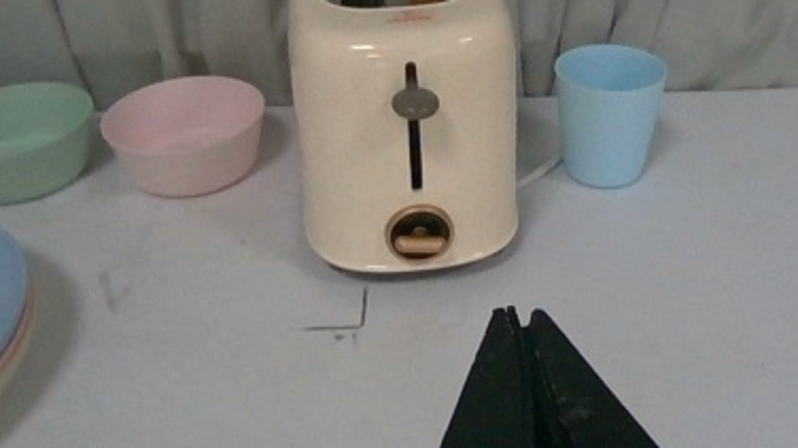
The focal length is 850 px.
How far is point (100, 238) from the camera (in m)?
0.57
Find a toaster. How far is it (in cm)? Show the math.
Location: (404, 88)
Edges: (293, 99), (514, 99)
Apparent size = 514 - 293 = 221 px
Actual size ~ 12.5 cm
Depth = focal length * actual size / apparent size = 850 * 12.5 / 221 = 48.1 cm
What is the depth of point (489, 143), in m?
0.48
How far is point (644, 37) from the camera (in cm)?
67.2
